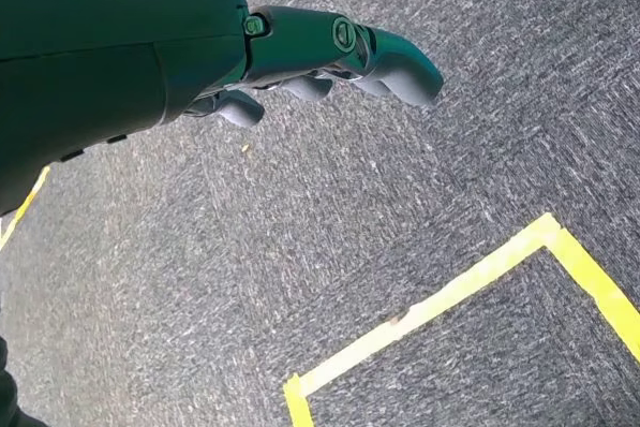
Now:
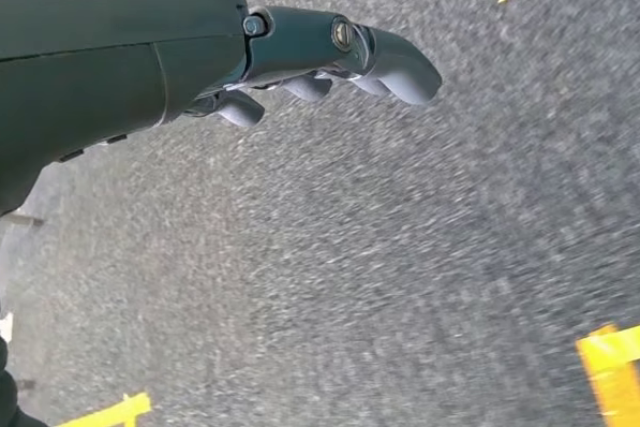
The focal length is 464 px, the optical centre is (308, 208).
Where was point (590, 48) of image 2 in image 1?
[477, 10]
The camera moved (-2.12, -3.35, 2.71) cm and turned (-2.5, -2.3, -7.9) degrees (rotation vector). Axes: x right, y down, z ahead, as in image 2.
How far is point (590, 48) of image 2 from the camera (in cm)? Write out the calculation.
Match in image 1: (477, 10)
Lens distortion: small
With the camera's turn undone = (477, 10) rotated by (2.5, 2.3, 7.9) degrees = (530, 10)
Parallax in x = 530 − 590 = -60 px
Pixels from centre = 530 − 308 = 222 px
Depth = (focal length × move right − pixels from centre × move ahead) / parallax = (464 × (-2.12) − 222 × 2.71) / (-60) = (-983.68 − 601.62) / (-60) = -1585.3 / (-60) = 26.4 cm
